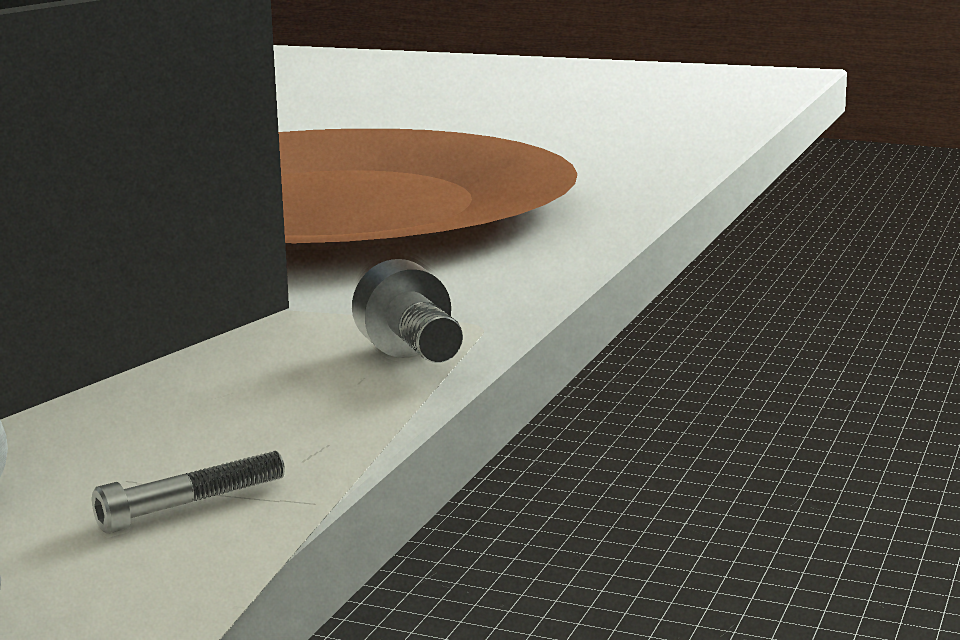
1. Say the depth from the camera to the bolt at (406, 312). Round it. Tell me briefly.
It's roughly 51 centimeters from the lens.
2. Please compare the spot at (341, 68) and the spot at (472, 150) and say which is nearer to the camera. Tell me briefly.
the spot at (472, 150)
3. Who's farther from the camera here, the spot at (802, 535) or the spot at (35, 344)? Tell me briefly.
It's the spot at (802, 535).
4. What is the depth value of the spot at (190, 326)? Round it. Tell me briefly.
55 centimeters.
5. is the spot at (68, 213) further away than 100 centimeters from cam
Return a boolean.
false
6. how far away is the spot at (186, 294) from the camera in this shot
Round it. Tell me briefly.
54 centimeters.
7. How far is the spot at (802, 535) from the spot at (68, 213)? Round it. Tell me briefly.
142 centimeters or so.
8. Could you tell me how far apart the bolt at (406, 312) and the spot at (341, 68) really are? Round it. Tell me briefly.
About 63 centimeters.
